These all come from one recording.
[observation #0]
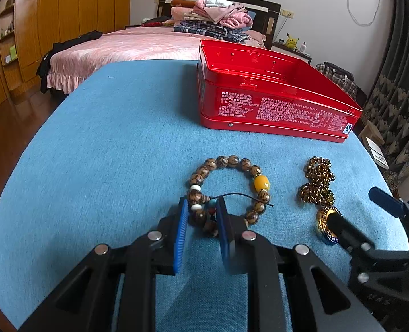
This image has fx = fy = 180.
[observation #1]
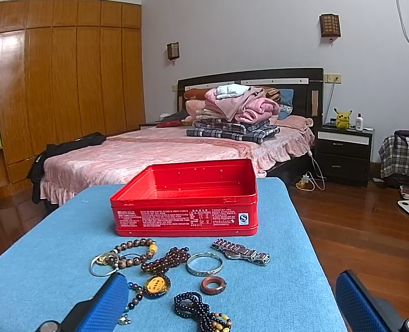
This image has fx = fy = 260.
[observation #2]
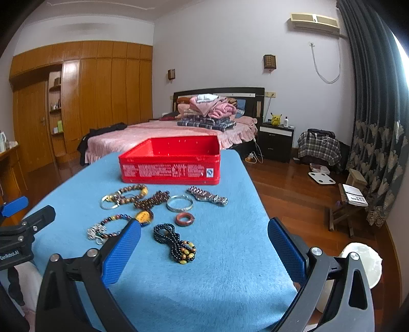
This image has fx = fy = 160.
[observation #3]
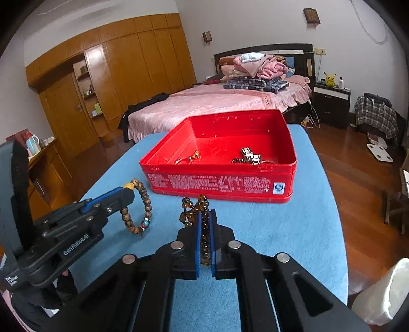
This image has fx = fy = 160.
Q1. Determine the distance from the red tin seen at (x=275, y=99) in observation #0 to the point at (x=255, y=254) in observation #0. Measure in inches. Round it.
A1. Approx. 6 inches

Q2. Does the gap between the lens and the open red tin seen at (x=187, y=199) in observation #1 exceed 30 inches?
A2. No

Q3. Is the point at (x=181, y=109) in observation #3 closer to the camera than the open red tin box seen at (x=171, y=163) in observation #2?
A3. No

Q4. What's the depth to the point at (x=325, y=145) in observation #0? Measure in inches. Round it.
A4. Approx. 8 inches

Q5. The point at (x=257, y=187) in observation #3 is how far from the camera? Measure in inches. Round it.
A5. Approx. 8 inches

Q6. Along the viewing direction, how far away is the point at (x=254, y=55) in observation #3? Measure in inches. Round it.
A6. Approx. 40 inches

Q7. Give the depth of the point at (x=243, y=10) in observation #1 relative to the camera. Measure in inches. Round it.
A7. Approx. 101 inches

